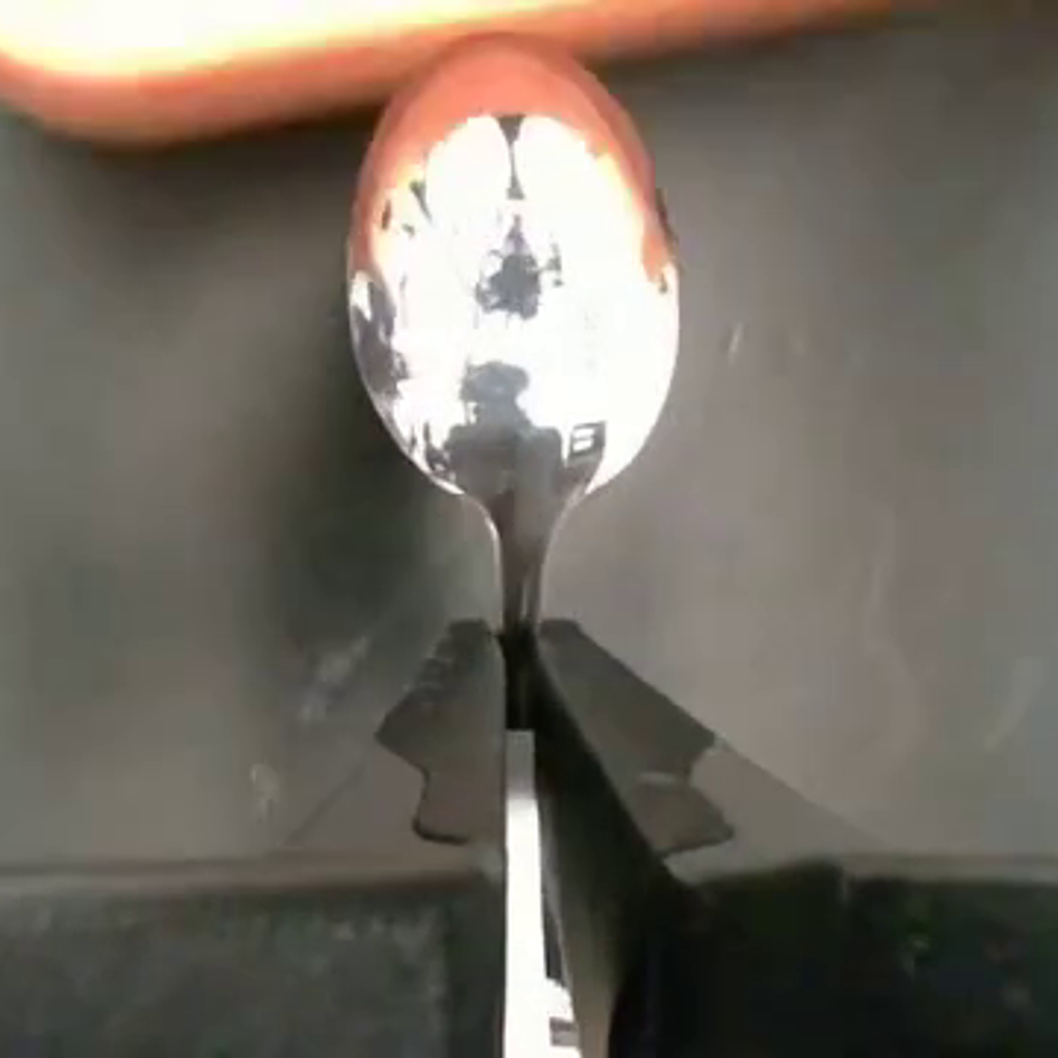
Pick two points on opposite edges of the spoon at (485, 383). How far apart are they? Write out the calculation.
Real span: about 3.4 cm
Opposite edges: (365, 383), (668, 383)
Span in pixels = 668 - 365 = 303 px
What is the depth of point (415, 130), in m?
0.101
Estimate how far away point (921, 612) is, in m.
0.172
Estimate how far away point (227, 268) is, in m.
0.156
